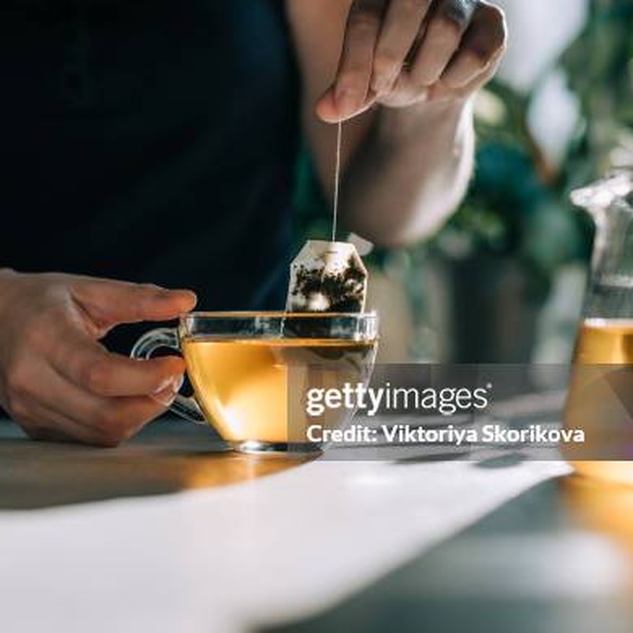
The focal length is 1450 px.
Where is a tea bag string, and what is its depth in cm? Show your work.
Pixel: (336, 179)
Endpoints: (333, 241), (340, 120)
Apparent size = √((340 − 333)² + (241 − 120)²) = 121 px
Actual size ≈ 5.8 cm
Depth = focal length × actual size ÷ apparent size = 1450 × 5.8 ÷ 121 = 69.5 cm
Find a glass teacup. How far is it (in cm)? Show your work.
Pixel: (268, 374)
Endpoints: (132, 354), (369, 377)
Apparent size = √((369 − 132)² + (377 − 354)²) = 238 px
Actual size ≈ 11.6 cm
Depth = focal length × actual size ÷ apparent size = 1450 × 11.6 ÷ 238 = 70.7 cm
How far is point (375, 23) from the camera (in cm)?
73.5
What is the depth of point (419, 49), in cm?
74.9
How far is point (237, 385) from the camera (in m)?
0.706
